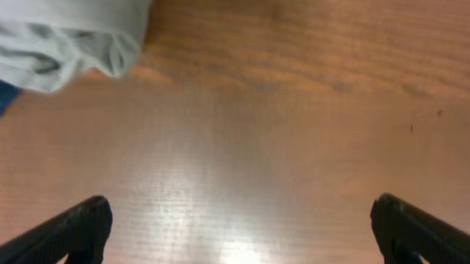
How far am I from the garment located at 58,8, measured at the fingertips (centimeters)?

15.9 cm.

